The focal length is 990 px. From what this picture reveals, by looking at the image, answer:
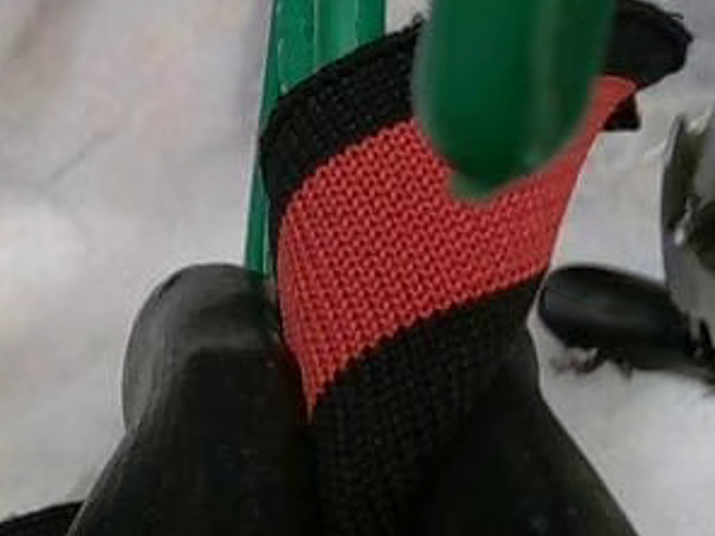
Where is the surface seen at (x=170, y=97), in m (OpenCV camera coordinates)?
(-0.165, -0.149, 0.839)

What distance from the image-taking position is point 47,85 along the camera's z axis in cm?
84.6

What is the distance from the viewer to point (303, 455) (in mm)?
62

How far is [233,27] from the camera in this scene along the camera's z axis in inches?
33.53

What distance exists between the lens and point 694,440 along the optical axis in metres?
0.749

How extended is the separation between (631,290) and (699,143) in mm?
316

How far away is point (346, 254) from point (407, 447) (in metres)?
0.013

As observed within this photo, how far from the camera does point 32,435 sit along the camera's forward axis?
30.70 inches

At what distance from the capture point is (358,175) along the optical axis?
64mm

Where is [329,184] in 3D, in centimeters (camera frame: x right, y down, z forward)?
(-0.2, -0.6, 6.5)

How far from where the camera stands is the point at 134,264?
808 millimetres

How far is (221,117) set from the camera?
0.834m

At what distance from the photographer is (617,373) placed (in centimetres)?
76.1

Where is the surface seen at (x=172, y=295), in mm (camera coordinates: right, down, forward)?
(-18, 3, 91)
